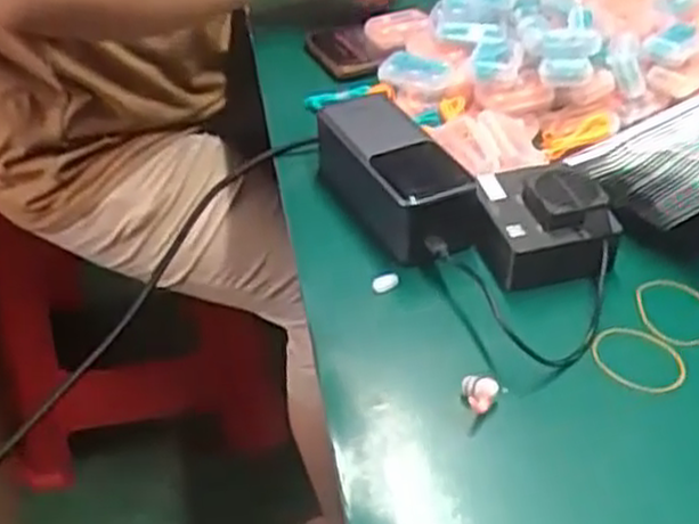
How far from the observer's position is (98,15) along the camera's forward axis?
2.241 ft

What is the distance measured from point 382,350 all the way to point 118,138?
20.36 inches

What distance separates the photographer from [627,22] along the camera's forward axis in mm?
673

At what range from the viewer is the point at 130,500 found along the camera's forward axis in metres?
1.230

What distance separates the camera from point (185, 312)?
3.534 ft

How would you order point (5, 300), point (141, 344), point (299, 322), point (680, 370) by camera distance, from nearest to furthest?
point (680, 370), point (299, 322), point (141, 344), point (5, 300)

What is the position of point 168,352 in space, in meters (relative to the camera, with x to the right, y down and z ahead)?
(-0.236, 0.118, 1.131)

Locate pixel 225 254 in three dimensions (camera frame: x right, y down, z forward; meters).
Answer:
(-0.125, -0.007, 0.874)

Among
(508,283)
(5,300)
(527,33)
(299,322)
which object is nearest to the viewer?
(508,283)

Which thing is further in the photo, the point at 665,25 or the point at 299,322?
the point at 299,322

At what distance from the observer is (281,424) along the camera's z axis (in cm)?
117.1

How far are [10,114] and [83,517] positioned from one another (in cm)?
61.4

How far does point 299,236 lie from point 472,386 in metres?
0.159

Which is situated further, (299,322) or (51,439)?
(51,439)

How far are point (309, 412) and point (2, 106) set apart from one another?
478 millimetres

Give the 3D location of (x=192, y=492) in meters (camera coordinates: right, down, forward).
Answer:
(-0.220, 0.324, 1.214)

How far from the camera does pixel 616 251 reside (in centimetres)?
51.6

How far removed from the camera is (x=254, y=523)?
3.936 feet

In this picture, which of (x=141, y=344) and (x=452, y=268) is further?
(x=141, y=344)

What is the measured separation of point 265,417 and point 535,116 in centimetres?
67.5

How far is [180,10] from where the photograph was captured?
0.691 meters

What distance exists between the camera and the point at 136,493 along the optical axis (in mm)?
1230

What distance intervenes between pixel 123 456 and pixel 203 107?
0.555 m
